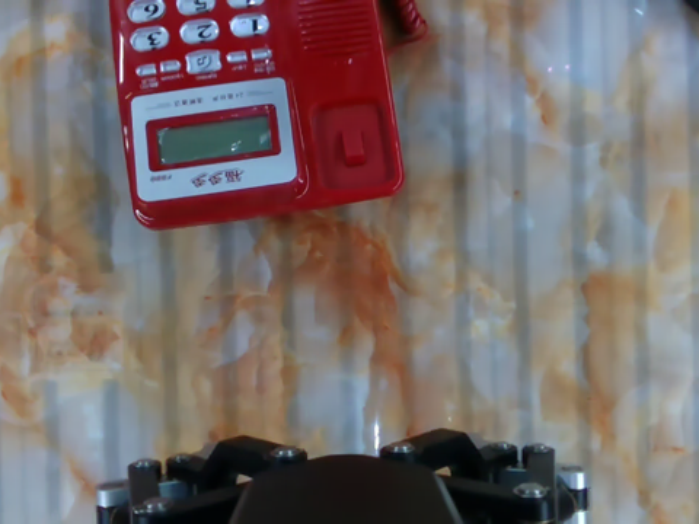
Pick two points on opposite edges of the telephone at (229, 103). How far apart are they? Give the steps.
Actual size ≈ 16.1 cm
Edges: (121, 117), (389, 83)
Size in pixels = sqrt((389 - 121)^2 + (117 - 83)^2) = 270 px
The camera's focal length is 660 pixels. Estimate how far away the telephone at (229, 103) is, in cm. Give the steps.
Depth = focal length * actual size / size in pixels = 660 * 16.1 / 270 = 39.4 cm
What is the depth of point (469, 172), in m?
0.449
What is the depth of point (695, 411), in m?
0.453
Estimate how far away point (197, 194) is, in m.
0.378
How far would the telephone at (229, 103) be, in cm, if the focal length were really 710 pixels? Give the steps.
Depth = focal length * actual size / size in pixels = 710 * 16.1 / 270 = 42.3 cm
